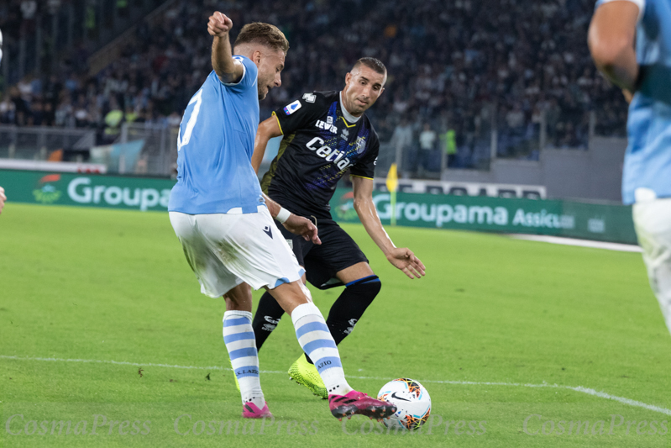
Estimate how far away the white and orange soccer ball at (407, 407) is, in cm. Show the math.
Opposite edges: (377, 398), (430, 398)
Physical span ≈ 29.7 cm
Span in the image = 430 − 377 = 53 px
Focal length ≈ 1600 px
Distance = focal length × physical span / span in the image = 1600 × 29.7 / 53 = 896.6 cm
